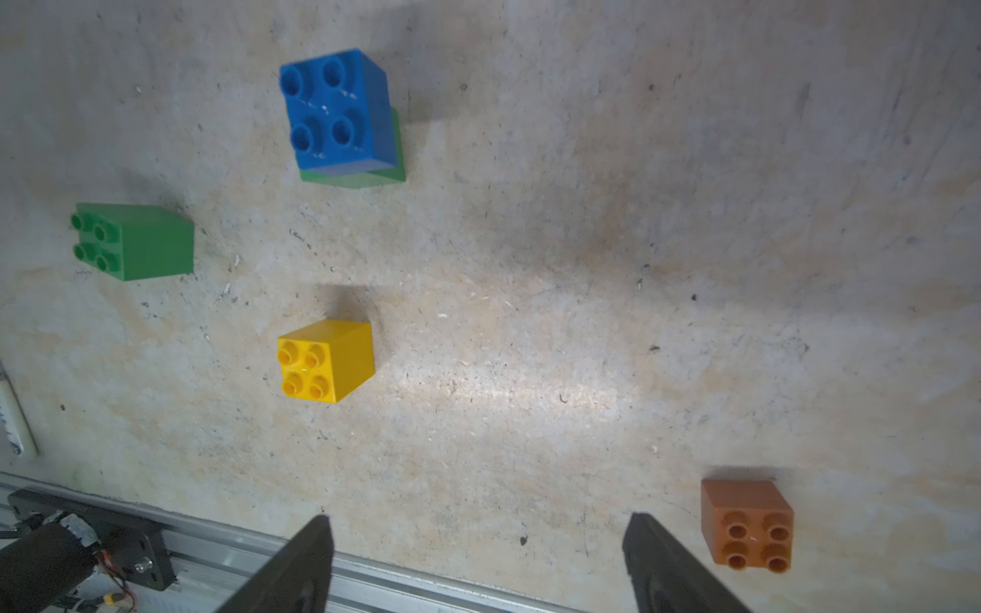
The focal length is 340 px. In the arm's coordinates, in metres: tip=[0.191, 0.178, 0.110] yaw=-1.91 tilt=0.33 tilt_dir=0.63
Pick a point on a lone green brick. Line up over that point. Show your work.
Lone green brick: at (143, 241)
Where the gripper would land: (536, 372)
Error right in the image ≈ -0.226 m
Error up in the image ≈ 0.063 m
Image right, in the arm's axes = (cos(yaw), sin(yaw)) = (cos(-1.91), sin(-1.91)) = (-0.333, -0.943)
Image up, in the arm's axes = (-sin(yaw), cos(yaw)) = (0.943, -0.333)
Move = error right × image right + error up × image up = -0.226 × (-0.333, -0.943) + 0.063 × (0.943, -0.333) = (0.135, 0.192) m
Goal = tip + move = (0.191, 0.178) + (0.135, 0.192) = (0.326, 0.370) m
Distance to move = √(0.135² + 0.192²) = 0.235 m
Lined up already (within 0.02 m)? 0.235 ≥ 0.02, so no
